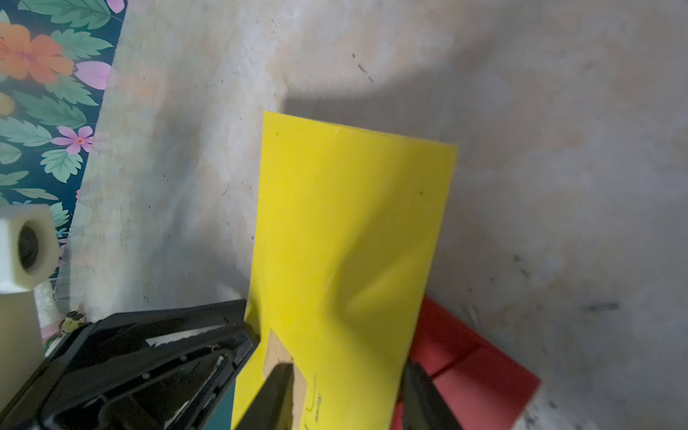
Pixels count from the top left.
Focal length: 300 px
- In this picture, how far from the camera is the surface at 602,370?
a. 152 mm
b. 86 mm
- b
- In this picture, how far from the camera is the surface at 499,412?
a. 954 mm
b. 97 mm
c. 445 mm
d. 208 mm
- b
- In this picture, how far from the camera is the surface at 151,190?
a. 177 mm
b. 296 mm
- b
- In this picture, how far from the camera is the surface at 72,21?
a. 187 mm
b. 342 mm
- b
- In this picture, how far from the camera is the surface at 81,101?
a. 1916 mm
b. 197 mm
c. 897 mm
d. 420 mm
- d
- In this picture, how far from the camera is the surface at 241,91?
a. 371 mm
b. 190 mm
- b
